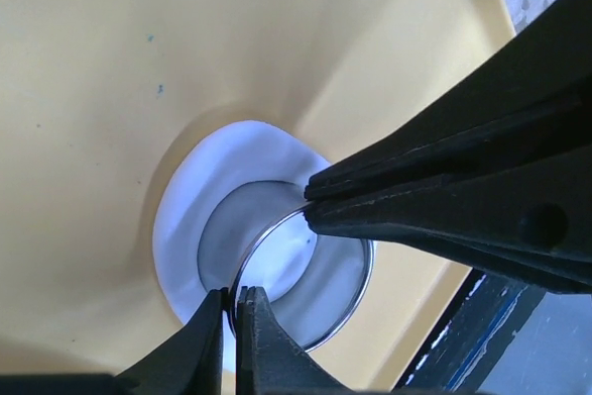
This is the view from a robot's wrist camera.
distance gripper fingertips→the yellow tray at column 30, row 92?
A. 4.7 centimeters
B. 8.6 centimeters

B. 8.6 centimeters

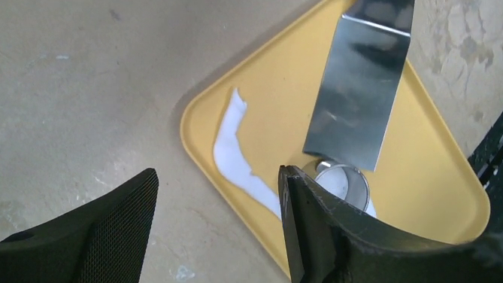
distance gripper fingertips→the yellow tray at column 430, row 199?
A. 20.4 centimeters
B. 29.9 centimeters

B. 29.9 centimeters

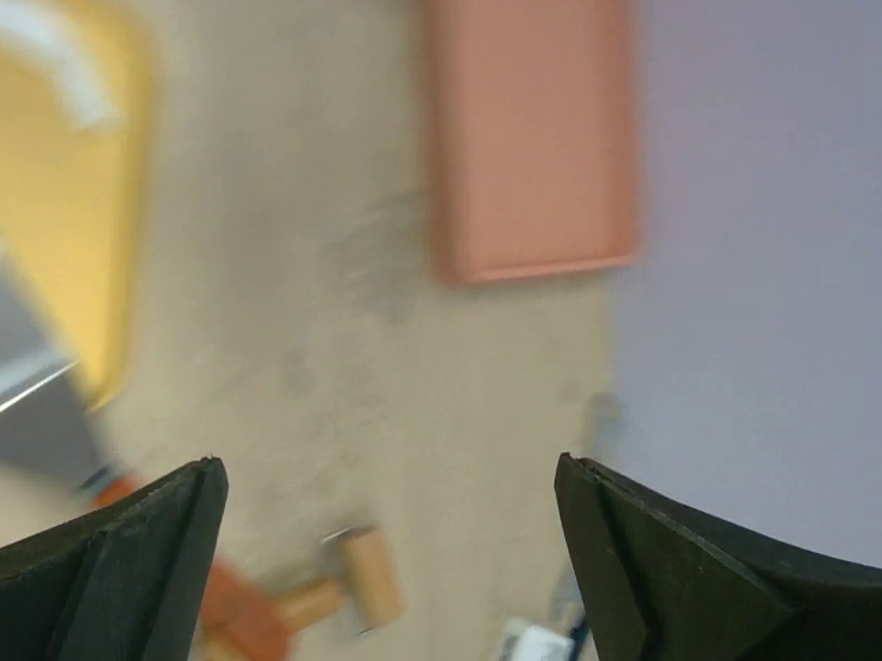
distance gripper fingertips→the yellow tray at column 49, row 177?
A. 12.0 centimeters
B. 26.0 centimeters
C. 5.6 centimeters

B. 26.0 centimeters

